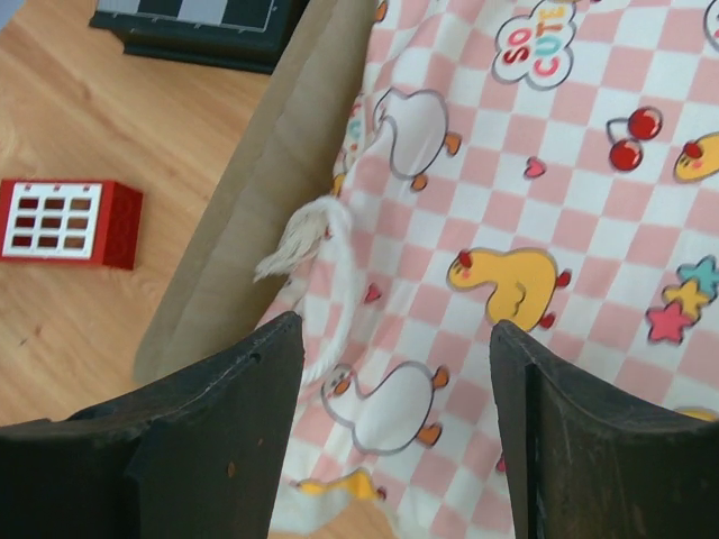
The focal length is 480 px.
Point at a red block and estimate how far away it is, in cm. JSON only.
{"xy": [66, 219], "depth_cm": 34.9}
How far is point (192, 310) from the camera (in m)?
0.206
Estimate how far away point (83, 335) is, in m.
0.370
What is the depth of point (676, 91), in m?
0.181
